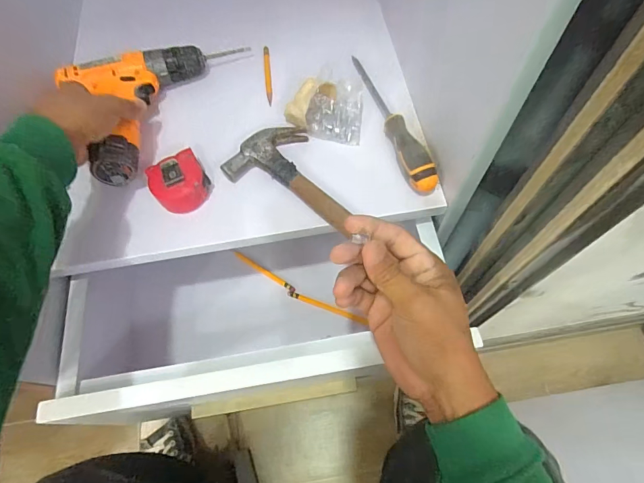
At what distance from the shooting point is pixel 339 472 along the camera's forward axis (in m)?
0.81

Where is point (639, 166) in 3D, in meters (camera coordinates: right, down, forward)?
(0.171, -0.041, 0.213)

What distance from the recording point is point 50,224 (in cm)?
33.3

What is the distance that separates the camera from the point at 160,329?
1.918 feet

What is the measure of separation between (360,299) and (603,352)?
779 millimetres

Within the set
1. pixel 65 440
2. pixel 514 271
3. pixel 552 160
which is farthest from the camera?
pixel 65 440

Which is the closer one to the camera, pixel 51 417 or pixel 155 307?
pixel 51 417

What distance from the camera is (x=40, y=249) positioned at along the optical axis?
0.32 meters

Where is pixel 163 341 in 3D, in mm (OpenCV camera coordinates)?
(-232, 147, 582)

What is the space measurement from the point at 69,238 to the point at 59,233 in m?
0.14

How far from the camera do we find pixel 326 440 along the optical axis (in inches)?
32.83

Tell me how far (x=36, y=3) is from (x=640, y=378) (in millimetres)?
1224

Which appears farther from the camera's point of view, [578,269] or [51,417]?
[578,269]

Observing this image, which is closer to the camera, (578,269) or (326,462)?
(578,269)

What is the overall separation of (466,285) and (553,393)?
0.57m

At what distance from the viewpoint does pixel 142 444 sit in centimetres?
80.7

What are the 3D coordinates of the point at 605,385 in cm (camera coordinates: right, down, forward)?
(59.6, 30.3, 83.3)

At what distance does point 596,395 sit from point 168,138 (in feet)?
3.06

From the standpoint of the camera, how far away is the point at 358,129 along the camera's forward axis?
0.50 m

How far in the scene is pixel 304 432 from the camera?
2.764 ft

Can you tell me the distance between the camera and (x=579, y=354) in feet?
2.83

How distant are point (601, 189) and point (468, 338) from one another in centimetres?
13.7

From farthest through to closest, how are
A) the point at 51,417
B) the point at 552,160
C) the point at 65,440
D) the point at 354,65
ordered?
the point at 65,440 → the point at 354,65 → the point at 51,417 → the point at 552,160
